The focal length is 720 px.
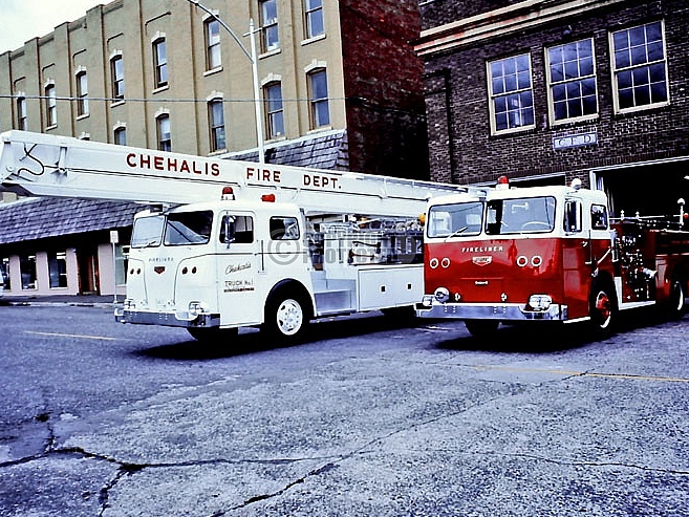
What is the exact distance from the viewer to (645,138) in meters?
18.0

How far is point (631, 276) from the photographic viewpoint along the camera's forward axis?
12.3 meters

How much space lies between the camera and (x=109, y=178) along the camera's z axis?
10.7 m

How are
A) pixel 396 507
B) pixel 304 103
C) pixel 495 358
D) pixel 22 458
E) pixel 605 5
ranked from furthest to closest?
1. pixel 304 103
2. pixel 605 5
3. pixel 495 358
4. pixel 22 458
5. pixel 396 507

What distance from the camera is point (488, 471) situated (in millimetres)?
4891

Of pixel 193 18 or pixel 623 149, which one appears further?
pixel 193 18

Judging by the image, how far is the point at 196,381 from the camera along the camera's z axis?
889 cm

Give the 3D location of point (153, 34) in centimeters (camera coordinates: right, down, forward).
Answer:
(-763, -897, 2865)

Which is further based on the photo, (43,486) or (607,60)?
(607,60)

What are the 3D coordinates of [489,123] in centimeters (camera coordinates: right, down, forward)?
(412, -385, 2056)

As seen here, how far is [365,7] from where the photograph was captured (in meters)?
23.9

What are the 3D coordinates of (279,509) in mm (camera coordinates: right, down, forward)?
(-391, 1505, 4313)

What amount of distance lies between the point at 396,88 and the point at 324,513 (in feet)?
72.9

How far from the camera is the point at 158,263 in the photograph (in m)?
11.4

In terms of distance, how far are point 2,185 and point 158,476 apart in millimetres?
6132

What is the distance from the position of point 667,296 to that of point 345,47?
13432 millimetres

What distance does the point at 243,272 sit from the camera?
11.4m

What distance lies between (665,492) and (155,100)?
88.7 feet

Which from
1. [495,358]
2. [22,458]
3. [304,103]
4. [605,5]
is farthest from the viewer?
[304,103]

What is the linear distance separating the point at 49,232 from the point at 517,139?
21102 millimetres

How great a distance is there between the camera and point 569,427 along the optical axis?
5.96 metres

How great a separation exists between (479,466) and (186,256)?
716 centimetres

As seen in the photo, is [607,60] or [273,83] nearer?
[607,60]
